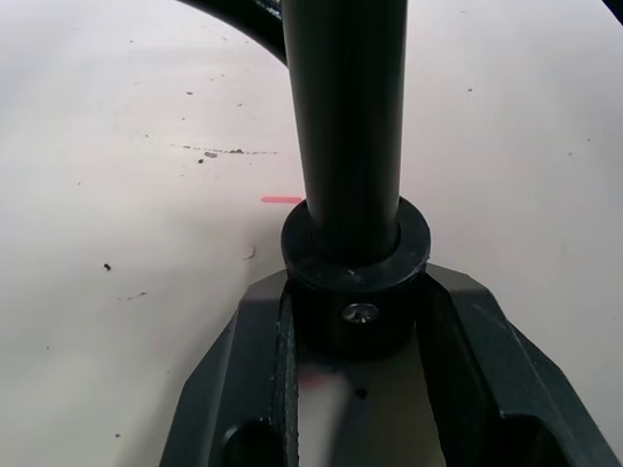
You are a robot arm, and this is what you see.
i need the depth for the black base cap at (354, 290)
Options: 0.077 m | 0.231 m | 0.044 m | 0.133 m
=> 0.077 m
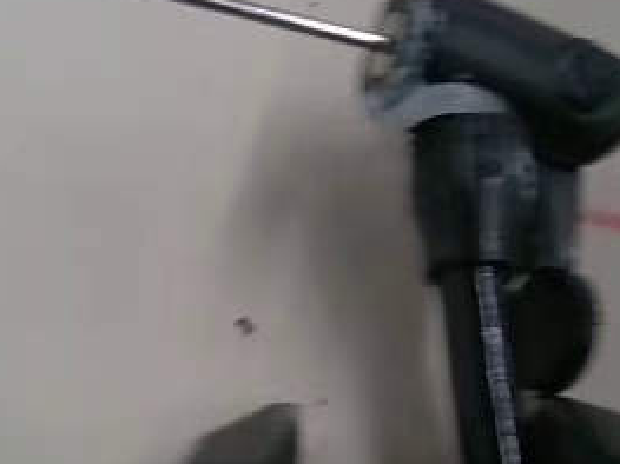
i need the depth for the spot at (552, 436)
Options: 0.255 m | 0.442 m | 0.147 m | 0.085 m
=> 0.085 m
